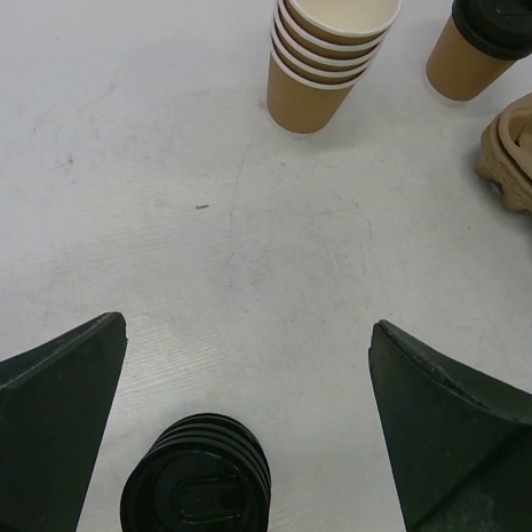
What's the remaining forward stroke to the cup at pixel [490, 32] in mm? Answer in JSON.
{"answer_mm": 329}
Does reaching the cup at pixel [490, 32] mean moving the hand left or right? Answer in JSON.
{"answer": "right"}
